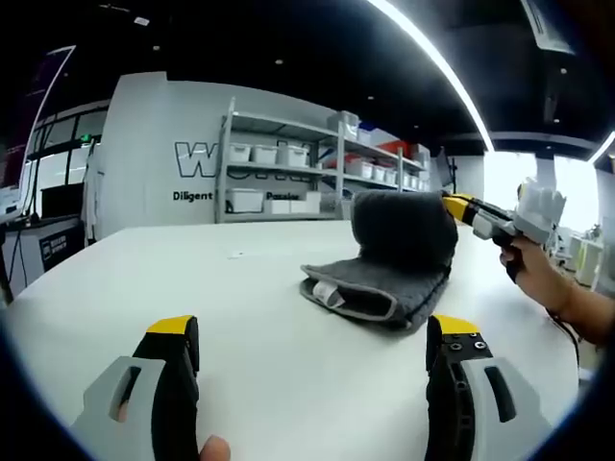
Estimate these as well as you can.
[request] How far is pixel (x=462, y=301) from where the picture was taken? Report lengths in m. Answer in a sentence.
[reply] Pixel (x=462, y=301) lies at roughly 0.221 m from the camera.
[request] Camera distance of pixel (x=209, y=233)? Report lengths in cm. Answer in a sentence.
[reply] In camera coordinates, pixel (x=209, y=233) has a depth of 65.1 cm.
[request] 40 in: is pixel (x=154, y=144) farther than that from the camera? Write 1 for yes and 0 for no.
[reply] 1
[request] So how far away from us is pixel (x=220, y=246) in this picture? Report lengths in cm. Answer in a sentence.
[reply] The estimated depth of pixel (x=220, y=246) from the camera is 49.2 cm.
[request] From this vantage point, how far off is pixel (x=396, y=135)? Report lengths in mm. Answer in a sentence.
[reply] Pixel (x=396, y=135) is at a depth of 4216 mm.
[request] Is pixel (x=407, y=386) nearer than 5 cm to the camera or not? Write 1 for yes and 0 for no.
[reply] 0
